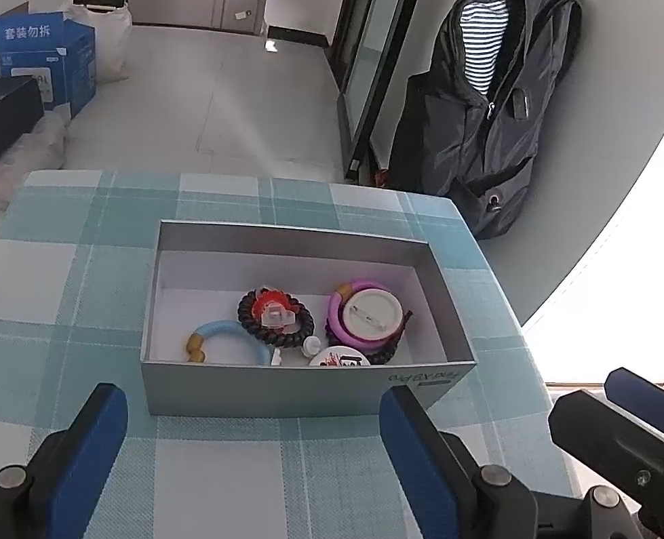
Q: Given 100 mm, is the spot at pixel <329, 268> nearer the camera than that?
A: Nope
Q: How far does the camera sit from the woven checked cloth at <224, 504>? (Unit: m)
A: Roughly 0.192 m.
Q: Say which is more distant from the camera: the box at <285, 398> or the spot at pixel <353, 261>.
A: Probably the spot at pixel <353, 261>.
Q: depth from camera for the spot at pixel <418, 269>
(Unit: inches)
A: 11.7 in from the camera.
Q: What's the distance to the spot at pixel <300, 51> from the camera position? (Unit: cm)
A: It's 208.5 cm away.
